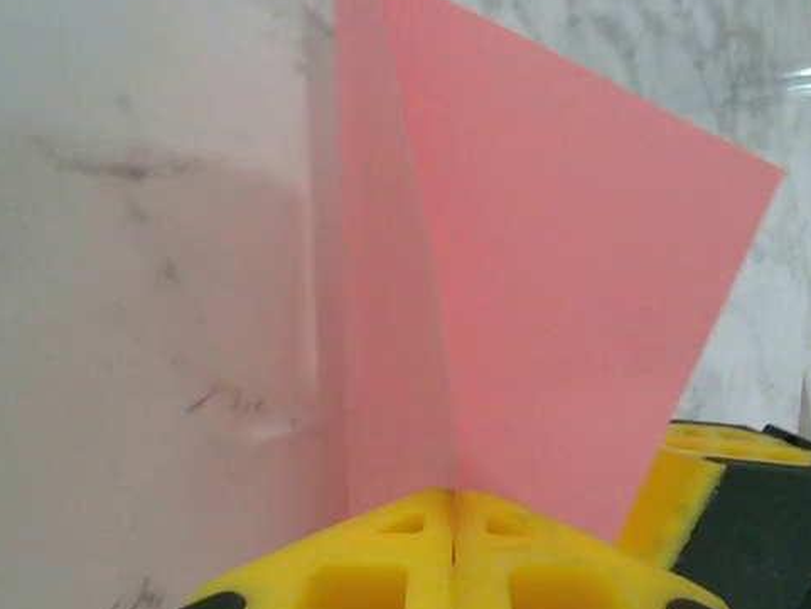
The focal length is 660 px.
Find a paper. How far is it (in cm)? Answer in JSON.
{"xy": [582, 223], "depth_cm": 10.8}
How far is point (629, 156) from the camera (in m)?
0.106
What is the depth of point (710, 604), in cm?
6.3
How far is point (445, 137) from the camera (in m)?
0.115
